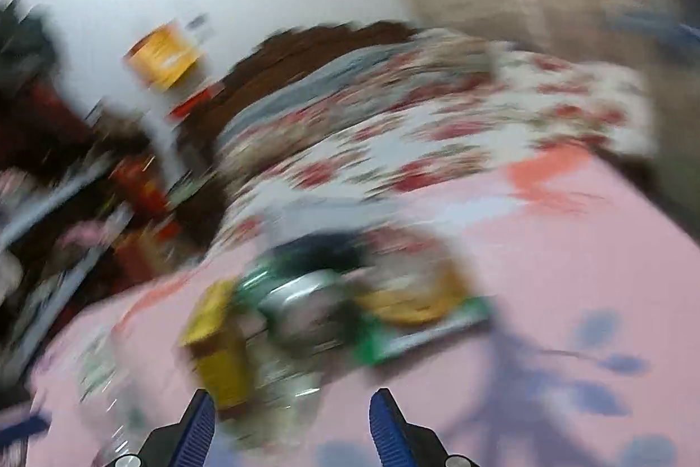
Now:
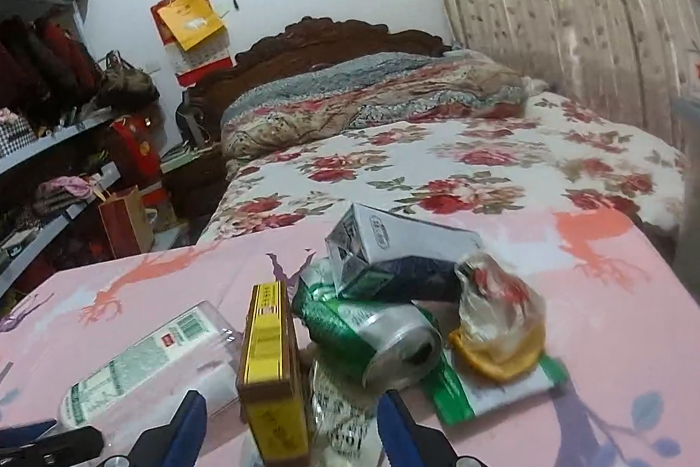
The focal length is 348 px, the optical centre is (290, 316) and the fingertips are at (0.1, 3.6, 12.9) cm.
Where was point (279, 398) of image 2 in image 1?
[209, 354]
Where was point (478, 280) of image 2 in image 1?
[379, 240]
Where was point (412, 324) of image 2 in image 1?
[319, 286]
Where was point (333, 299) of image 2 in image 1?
[266, 280]
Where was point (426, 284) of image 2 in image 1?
[339, 253]
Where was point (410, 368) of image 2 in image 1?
[333, 325]
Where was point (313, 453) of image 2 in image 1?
[258, 406]
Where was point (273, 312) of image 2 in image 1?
[215, 298]
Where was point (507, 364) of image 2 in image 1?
[423, 310]
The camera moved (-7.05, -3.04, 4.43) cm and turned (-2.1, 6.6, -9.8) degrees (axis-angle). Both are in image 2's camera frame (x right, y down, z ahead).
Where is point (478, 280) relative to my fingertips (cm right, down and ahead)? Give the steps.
Match in image 1: (379, 240)
Lens distortion: too large to triangulate
Estimated depth: about 19.2 cm
Right of the camera: about 11.6 cm
Down from the camera: about -2.2 cm
Offset = (right, down, depth) - fingertips = (11.6, -2.2, 19.2) - (0.1, 3.6, 12.9) = (11.5, -5.8, 6.3) cm
Would the fingertips close on that exact spot? no
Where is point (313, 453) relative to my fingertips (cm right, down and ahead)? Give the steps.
Match in image 1: (258, 406)
Lens distortion: small
With the camera's turn undone = (258, 406) rotated by (2.1, -6.6, 9.8) degrees = (204, 384)
Shift in x = 204 - 313 = -109 px
Pixels from centre = 204 - 290 = -86 px
Depth = (focal length * move right - pixels from centre * move ahead) / shift = (348 * (-7.05) - (-86) * 4.43) / (-109) = (-2453.4 - (-380.98)) / (-109) = -2072.42 / (-109) = 19.0 cm
Right of the camera: about 1.3 cm
Down from the camera: about 7.9 cm
Offset = (right, down, depth) - fingertips = (1.3, 7.9, 19.0) - (0.1, 3.6, 12.9) = (1.2, 4.3, 6.1) cm
Would the fingertips close on that exact spot? no
